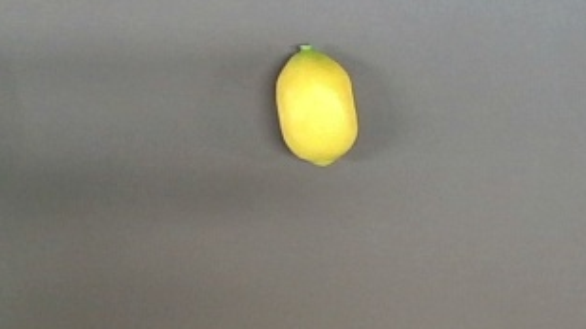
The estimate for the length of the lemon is 9.4 cm.
